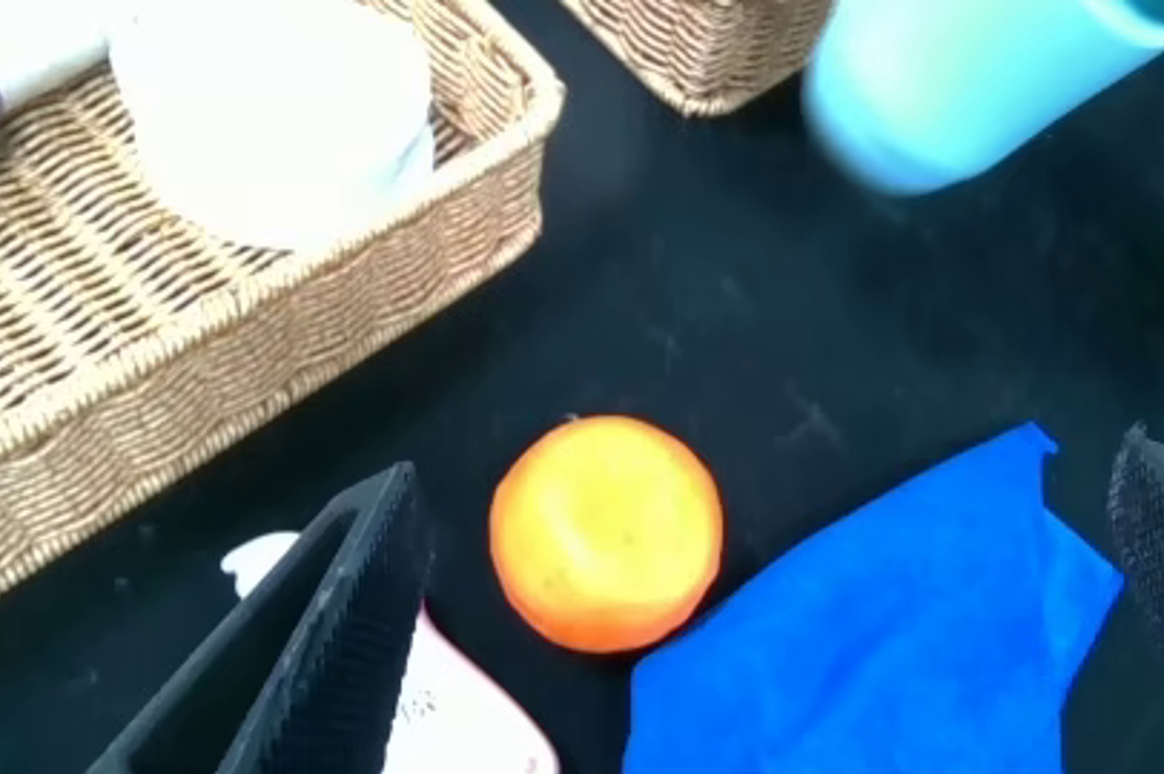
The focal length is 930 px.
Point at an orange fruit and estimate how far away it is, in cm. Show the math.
Position in the image: (606, 517)
Endpoints: (606, 417), (606, 652)
Size in the image = 652 - 417 = 235 px
Physical size ≈ 7.3 cm
Depth = focal length × physical size / size in the image = 930 × 7.3 / 235 = 28.9 cm
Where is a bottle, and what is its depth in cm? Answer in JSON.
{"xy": [944, 75], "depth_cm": 26.8}
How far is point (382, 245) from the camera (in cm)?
29.1
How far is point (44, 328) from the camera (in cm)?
30.5
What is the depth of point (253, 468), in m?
0.309
